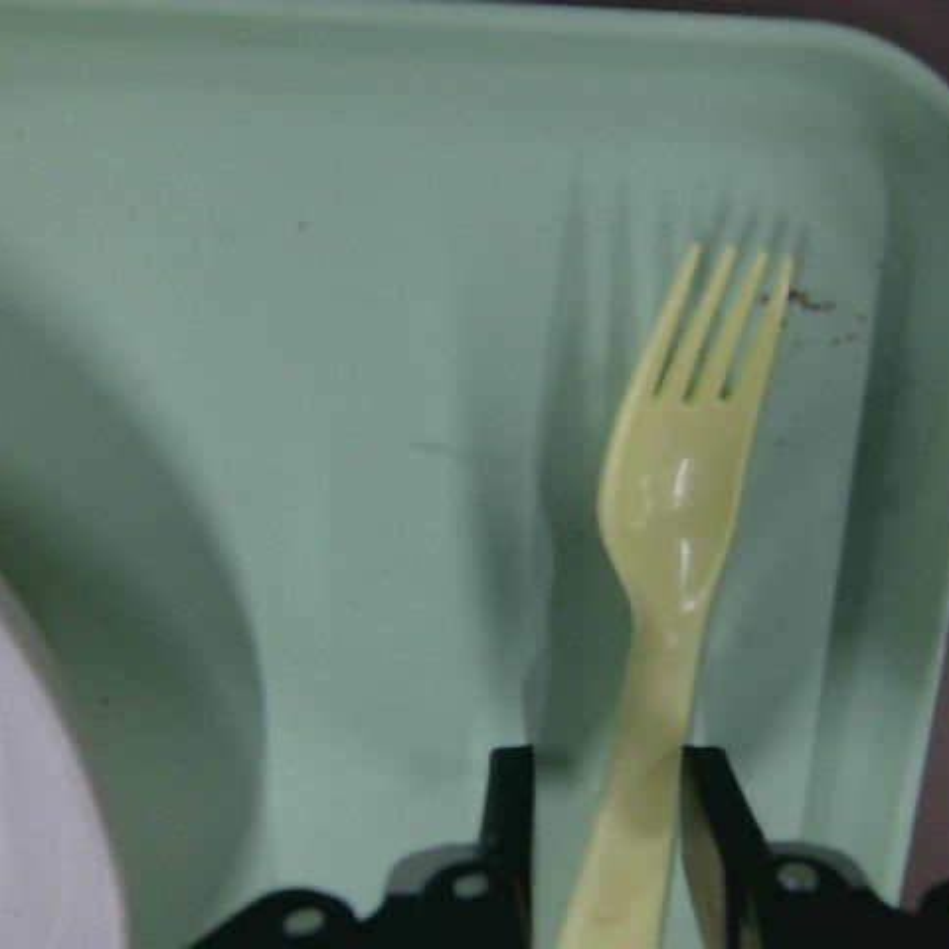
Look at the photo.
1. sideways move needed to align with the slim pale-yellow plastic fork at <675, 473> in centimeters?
Right: 1.0 centimetres
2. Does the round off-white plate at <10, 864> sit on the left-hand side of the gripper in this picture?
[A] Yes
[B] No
A
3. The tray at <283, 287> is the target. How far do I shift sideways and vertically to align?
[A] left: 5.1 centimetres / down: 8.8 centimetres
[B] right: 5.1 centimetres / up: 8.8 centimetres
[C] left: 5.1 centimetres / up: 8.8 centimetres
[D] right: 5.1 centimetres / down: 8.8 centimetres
C
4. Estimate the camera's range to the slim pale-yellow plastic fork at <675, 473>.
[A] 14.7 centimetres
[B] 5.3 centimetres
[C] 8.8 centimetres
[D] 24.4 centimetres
A
